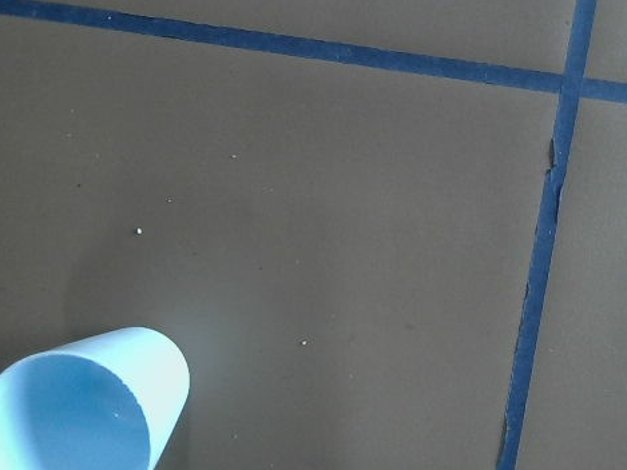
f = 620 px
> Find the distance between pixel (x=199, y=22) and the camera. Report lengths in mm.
Pixel (x=199, y=22) sits about 323 mm away.
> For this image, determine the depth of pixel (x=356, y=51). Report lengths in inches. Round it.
Its depth is about 12 in.
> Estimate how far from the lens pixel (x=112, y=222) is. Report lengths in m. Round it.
Approximately 0.34 m.
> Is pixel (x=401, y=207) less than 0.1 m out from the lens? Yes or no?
No.
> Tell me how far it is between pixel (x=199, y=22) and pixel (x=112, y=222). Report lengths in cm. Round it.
It's about 12 cm.
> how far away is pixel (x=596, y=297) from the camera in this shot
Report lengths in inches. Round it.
The depth is 12 in.
